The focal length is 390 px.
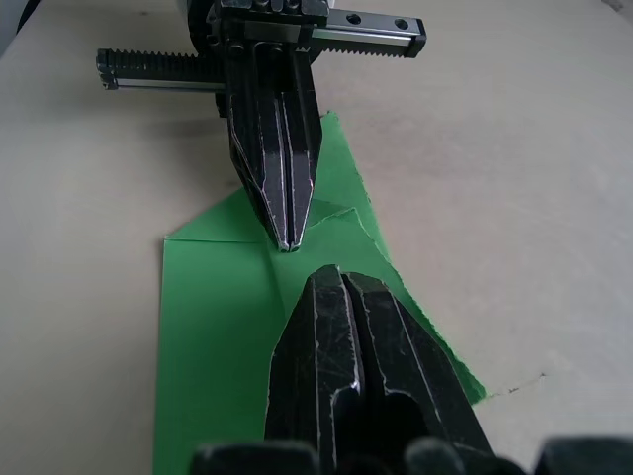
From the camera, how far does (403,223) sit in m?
0.146

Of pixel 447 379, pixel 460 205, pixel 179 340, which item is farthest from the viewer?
pixel 460 205

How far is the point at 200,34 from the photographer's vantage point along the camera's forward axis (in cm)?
14.7

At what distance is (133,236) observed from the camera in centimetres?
13.3

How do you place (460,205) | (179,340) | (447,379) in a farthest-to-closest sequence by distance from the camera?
(460,205), (179,340), (447,379)

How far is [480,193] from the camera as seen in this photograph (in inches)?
6.49

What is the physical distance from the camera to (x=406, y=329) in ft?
0.223

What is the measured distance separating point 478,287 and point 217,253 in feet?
0.299

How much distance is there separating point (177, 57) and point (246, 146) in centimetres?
5.0

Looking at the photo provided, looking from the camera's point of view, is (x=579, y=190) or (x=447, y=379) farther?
(x=579, y=190)

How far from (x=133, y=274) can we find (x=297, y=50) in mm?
99

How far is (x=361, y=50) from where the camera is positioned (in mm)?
152

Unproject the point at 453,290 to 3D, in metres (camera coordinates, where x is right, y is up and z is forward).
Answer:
(0.047, -0.019, 0.133)

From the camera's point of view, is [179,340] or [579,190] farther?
[579,190]

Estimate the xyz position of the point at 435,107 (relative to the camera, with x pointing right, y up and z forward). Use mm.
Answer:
(61, 65, 198)

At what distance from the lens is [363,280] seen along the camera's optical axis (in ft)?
0.267

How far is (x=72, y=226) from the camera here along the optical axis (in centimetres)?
13.4

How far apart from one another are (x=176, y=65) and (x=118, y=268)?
76 mm

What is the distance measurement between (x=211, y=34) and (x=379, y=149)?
0.269ft

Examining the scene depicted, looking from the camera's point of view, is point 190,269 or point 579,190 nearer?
point 190,269

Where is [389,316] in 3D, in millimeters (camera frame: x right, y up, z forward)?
(13, -15, 70)

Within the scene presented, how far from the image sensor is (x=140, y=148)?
0.523 ft
